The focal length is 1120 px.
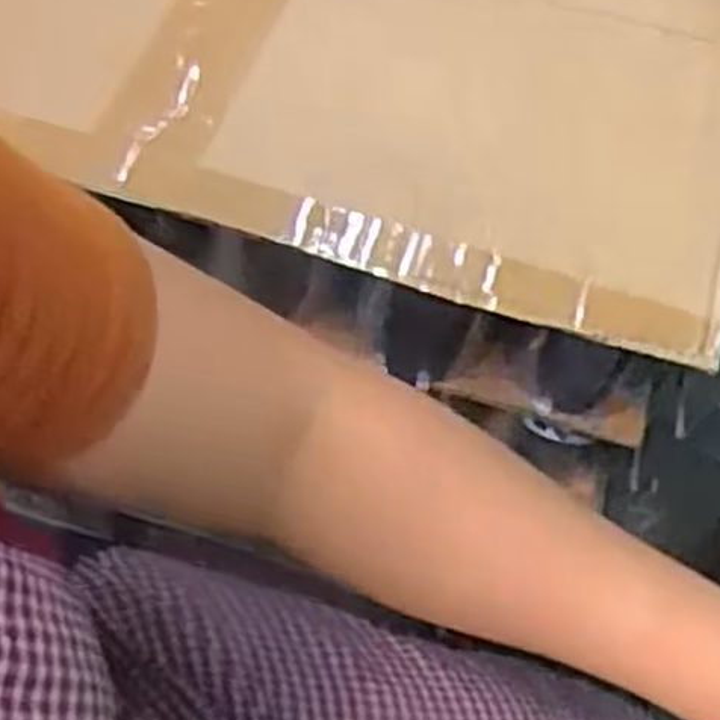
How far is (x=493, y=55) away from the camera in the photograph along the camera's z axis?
2.100 ft

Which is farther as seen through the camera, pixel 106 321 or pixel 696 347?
pixel 696 347

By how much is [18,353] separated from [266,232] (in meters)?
0.265

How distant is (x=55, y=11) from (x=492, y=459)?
1.364ft

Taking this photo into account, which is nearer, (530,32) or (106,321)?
(106,321)

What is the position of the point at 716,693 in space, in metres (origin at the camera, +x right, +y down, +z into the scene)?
(0.137, 0.128, 0.446)

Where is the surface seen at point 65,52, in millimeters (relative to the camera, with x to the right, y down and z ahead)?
(-179, -187, 670)

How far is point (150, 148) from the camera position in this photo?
1.960ft

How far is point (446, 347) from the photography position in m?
0.659

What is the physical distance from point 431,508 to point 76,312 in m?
0.164

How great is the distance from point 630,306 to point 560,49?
0.177 m

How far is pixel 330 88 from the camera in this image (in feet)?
2.032

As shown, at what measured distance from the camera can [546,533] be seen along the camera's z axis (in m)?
0.434

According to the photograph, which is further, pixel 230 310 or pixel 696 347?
pixel 696 347

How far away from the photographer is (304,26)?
2.103ft

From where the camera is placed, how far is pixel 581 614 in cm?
43.8

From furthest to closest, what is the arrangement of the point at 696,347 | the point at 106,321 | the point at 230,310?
the point at 696,347 > the point at 230,310 > the point at 106,321

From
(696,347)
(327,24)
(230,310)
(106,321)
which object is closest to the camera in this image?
(106,321)

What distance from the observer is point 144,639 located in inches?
21.64

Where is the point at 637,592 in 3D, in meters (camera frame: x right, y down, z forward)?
(0.106, 0.088, 0.440)

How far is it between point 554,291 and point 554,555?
178mm

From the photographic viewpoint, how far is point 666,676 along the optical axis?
445 mm
